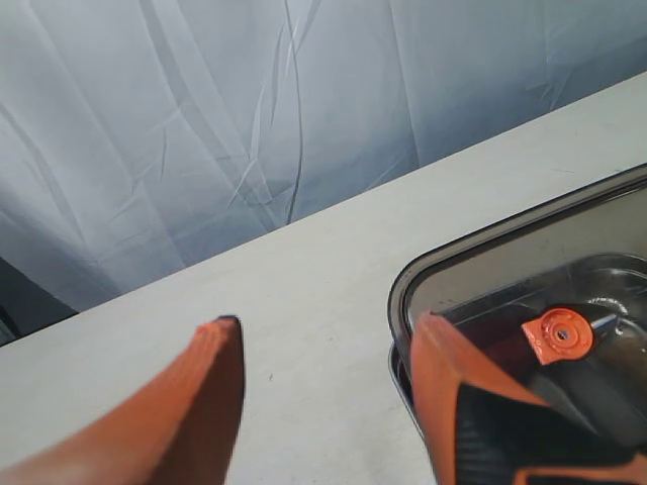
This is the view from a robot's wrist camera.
depth of the point at x=34, y=338
Answer:
approximately 593 millimeters
Tell me the distance between the camera and the point at x=473, y=89.
Answer:
approximately 785 millimeters
So is the point at x=106, y=344 further from the camera than 300 millimeters, would you say?
Answer:
yes
How far away from the viewer does the point at x=235, y=102 sit?
Answer:
approximately 673 millimeters
Please tell me the depth of the point at x=43, y=226 as seen from the camera.
Answer:
approximately 667 millimeters
Which of the point at x=332, y=359 and the point at x=570, y=368 is at the front, depth-wise?
Answer:
the point at x=570, y=368
how far apart the point at x=34, y=338 and the point at x=43, y=226
Answer:
approximately 153 millimeters
